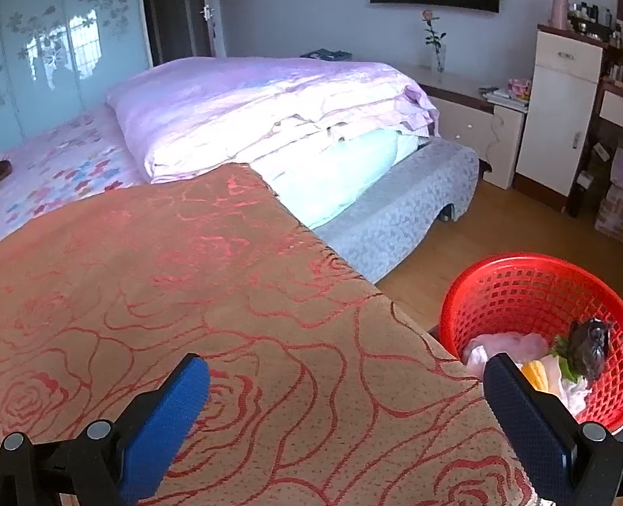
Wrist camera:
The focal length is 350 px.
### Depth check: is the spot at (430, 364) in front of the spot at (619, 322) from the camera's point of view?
yes

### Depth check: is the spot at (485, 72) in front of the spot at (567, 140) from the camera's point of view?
no

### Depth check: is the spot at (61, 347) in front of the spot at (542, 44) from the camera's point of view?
yes

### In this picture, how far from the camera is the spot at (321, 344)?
approx. 201 millimeters

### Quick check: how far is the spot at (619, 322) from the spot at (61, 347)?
approx. 483 millimeters

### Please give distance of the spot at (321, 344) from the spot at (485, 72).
approx. 1945 millimeters

